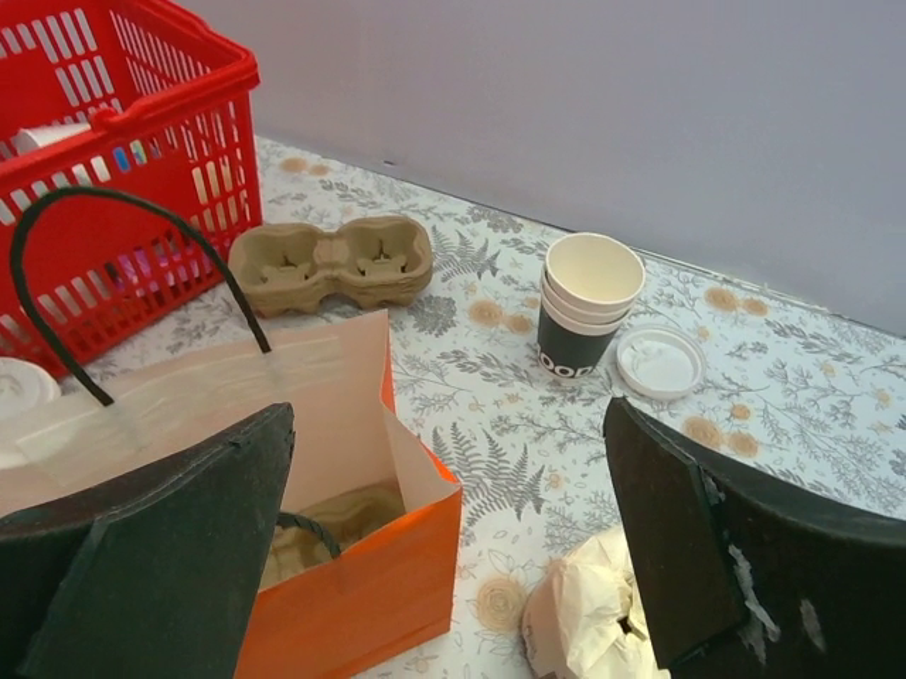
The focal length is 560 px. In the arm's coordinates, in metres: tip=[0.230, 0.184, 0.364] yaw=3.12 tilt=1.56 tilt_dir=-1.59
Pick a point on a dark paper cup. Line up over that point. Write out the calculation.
Dark paper cup: pixel (571, 345)
Spot straight below the gripper: (439, 664)
Gap right in the image ≈ 0.120 m
Gap up in the image ≈ 0.260 m
Image right, in the arm's axes = (cos(yaw), sin(yaw)) = (cos(3.12), sin(3.12)) = (-1.000, 0.022)
Image up, in the arm's axes = (-sin(yaw), cos(yaw)) = (-0.022, -1.000)
Move = gap right * image right + gap up * image up = 0.120 * (-1.000, 0.022) + 0.260 * (-0.022, -1.000) = (-0.126, -0.257) m
Target = tip + move = (0.230, 0.184) + (-0.126, -0.257) = (0.104, -0.073) m
Length of the move = sqrt((-0.126)^2 + (-0.257)^2) = 0.286 m
Already lined up (within 0.02 m)? 0.286 >= 0.02, so no
